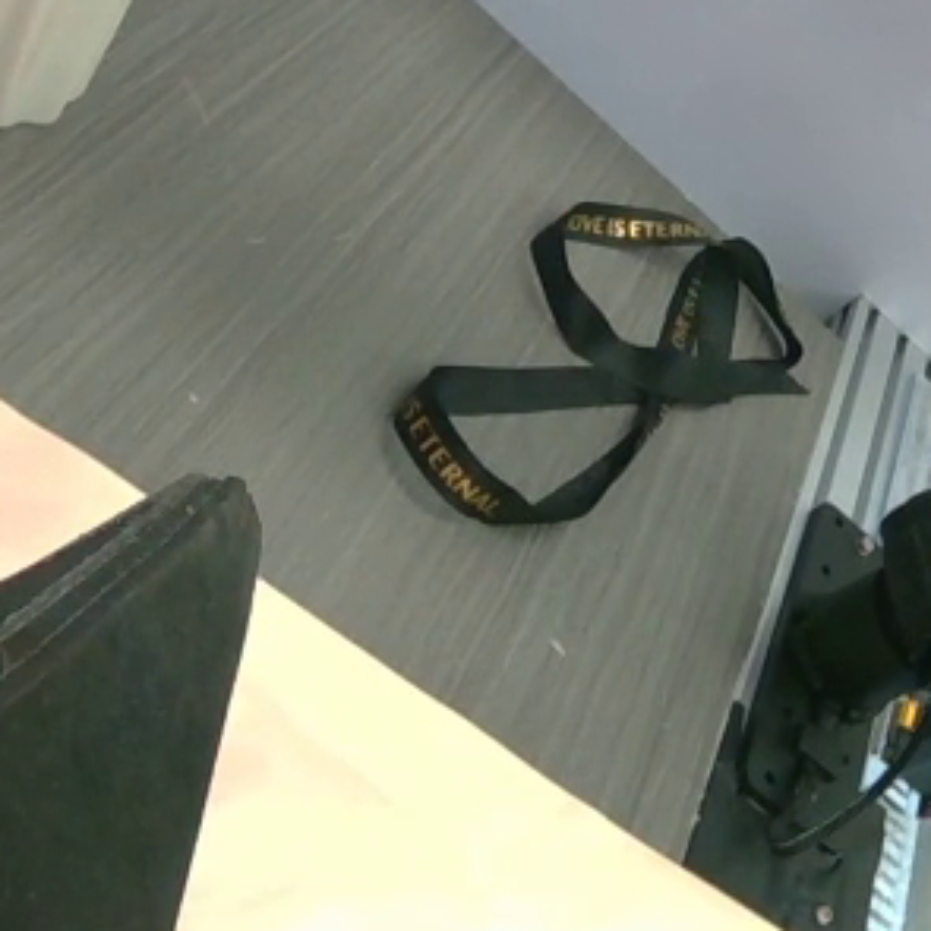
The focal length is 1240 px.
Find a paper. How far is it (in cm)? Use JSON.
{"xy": [411, 923], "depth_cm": 45.3}
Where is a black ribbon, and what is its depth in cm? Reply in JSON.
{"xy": [692, 370], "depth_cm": 71.2}
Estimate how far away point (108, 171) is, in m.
0.54
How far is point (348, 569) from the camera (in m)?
0.52
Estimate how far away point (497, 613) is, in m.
0.55
